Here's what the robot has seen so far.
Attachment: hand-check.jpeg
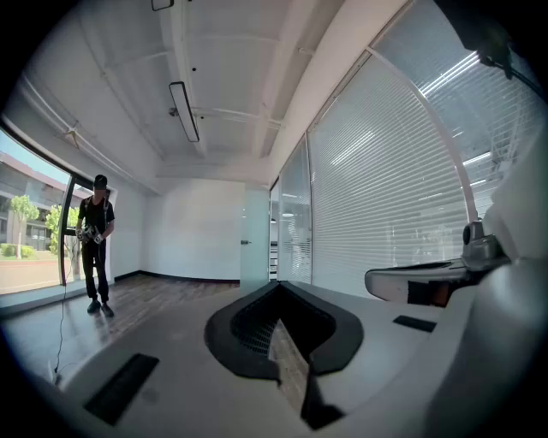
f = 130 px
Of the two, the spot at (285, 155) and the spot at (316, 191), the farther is the spot at (285, 155).
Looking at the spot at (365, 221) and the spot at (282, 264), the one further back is the spot at (282, 264).
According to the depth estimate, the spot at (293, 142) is 6 feet from the camera.
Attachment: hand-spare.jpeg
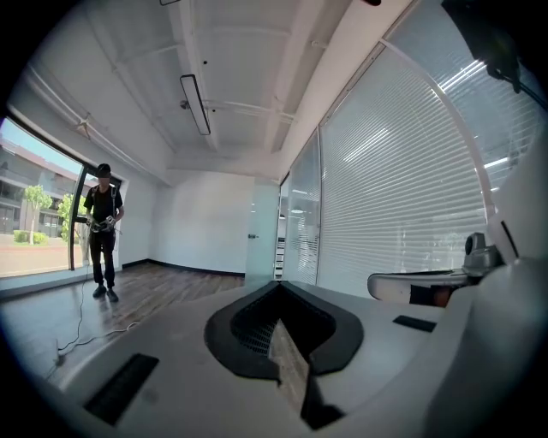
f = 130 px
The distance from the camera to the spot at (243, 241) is 10 feet.
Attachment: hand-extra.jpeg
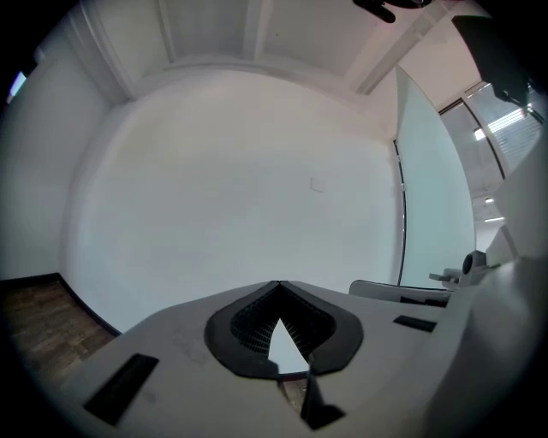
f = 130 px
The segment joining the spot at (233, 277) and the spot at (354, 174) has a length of 4 feet.
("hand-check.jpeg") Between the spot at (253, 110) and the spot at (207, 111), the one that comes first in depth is the spot at (207, 111).
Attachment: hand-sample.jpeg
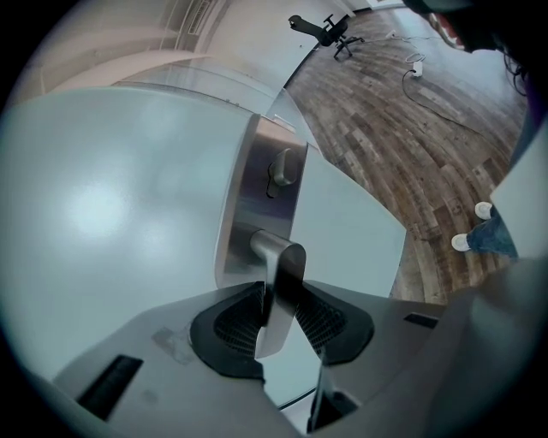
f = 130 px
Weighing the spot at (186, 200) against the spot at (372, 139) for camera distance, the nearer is the spot at (186, 200).
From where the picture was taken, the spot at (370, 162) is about 3 feet away.
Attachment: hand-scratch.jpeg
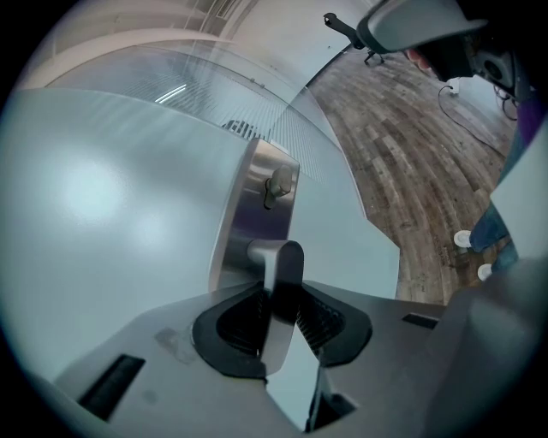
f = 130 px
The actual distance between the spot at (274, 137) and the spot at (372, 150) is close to 4 feet.
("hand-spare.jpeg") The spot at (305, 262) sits 4 feet from the camera.
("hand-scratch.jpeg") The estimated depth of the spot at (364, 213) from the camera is 3 feet.
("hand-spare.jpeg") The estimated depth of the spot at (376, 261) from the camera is 2 feet.
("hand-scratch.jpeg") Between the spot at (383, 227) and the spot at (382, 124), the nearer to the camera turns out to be the spot at (383, 227).
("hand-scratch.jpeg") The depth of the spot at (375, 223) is 3 feet.
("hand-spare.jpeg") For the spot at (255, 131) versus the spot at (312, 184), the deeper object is the spot at (255, 131).
